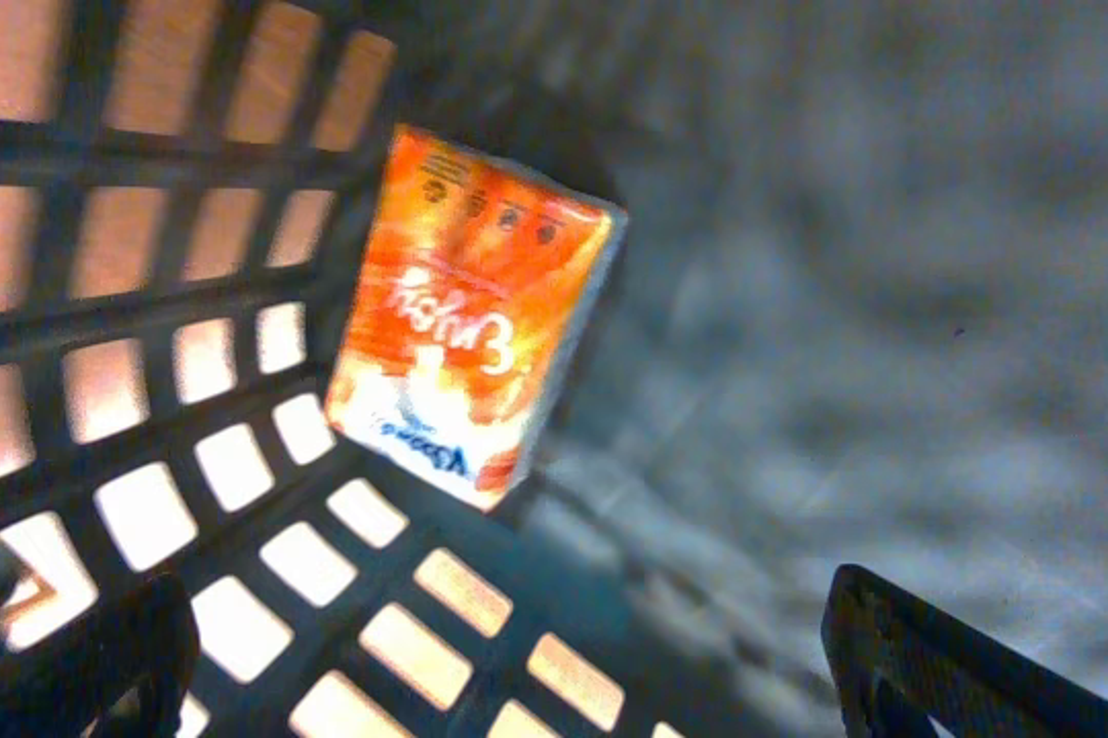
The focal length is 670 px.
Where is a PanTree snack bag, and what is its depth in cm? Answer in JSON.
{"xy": [493, 244], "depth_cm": 13.3}
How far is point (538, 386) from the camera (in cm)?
14.2
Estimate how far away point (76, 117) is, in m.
0.095
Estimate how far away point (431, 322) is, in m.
0.141
